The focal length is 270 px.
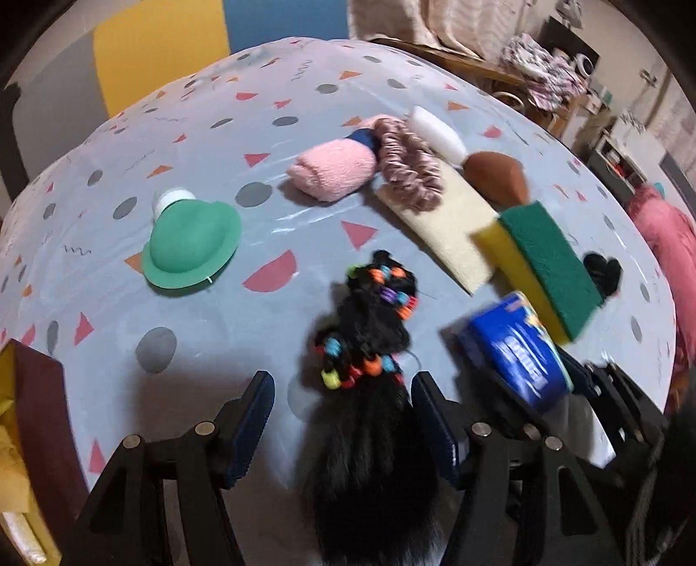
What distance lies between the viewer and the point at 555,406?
10.4cm

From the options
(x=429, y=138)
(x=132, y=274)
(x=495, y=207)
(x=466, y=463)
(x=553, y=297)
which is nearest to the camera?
(x=466, y=463)

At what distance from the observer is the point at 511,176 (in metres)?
0.178

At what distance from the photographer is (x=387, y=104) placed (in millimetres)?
264

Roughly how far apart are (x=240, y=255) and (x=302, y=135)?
161 millimetres

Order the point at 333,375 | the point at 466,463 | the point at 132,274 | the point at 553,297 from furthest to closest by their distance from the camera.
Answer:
the point at 132,274, the point at 553,297, the point at 333,375, the point at 466,463

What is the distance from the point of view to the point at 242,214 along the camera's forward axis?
182 mm

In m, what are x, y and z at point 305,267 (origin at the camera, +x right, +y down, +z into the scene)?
(-0.023, -0.022, 0.164)

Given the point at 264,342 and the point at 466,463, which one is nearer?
the point at 466,463

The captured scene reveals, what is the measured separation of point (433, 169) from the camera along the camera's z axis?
16.9 centimetres

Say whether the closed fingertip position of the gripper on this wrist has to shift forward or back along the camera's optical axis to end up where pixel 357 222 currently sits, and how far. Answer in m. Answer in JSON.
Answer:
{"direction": "forward", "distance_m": 0.055}

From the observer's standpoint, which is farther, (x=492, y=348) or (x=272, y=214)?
(x=272, y=214)

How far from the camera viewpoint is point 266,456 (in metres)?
0.113

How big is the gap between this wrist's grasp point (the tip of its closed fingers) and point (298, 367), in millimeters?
23

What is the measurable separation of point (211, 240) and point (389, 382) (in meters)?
0.127

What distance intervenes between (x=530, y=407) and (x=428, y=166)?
6.61 inches

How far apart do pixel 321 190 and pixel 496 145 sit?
10.12 inches

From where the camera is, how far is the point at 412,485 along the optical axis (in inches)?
3.49

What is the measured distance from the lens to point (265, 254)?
0.166 meters

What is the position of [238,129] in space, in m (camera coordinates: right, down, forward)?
(-0.121, -0.203, 0.246)

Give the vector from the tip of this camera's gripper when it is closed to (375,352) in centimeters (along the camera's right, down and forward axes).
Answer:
(1.4, -1.5, -2.2)

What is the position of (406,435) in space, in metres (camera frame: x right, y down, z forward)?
(0.027, 0.054, 0.099)

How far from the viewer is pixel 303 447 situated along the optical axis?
0.385 ft

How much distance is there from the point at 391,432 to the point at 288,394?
0.186 ft

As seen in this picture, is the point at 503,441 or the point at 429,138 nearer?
the point at 503,441

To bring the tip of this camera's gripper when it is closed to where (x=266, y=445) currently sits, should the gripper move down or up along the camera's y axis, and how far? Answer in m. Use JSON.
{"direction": "down", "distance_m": 0.036}

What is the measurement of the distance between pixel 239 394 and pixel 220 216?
10.9 centimetres
